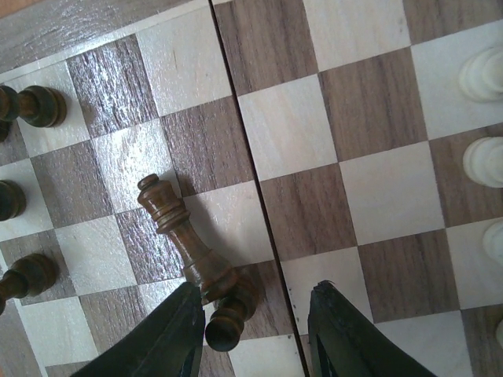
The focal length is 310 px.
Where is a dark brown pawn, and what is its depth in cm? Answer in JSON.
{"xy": [32, 274], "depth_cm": 12.3}
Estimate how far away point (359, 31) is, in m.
0.098
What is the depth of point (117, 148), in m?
0.117
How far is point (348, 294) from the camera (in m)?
0.112
